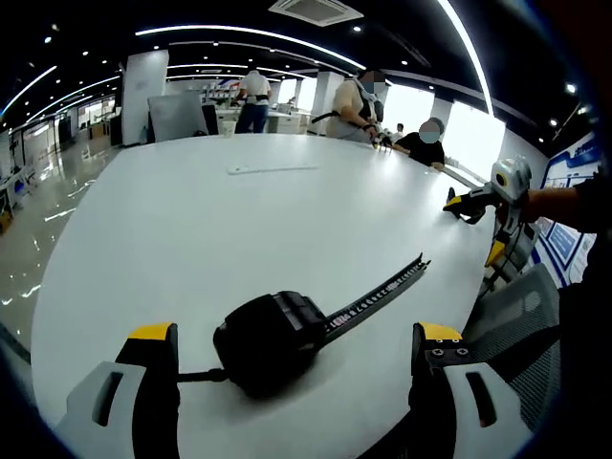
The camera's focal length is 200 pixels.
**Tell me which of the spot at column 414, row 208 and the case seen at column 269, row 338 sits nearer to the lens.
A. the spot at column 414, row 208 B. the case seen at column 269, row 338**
B

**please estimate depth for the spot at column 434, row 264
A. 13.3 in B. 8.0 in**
A

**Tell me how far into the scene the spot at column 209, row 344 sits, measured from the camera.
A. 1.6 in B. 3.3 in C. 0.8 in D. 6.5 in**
D

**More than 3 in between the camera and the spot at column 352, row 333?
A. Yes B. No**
A

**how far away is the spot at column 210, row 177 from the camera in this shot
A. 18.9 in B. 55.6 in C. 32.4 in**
A

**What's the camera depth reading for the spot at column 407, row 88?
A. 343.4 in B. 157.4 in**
B

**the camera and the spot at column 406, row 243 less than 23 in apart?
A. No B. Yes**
B

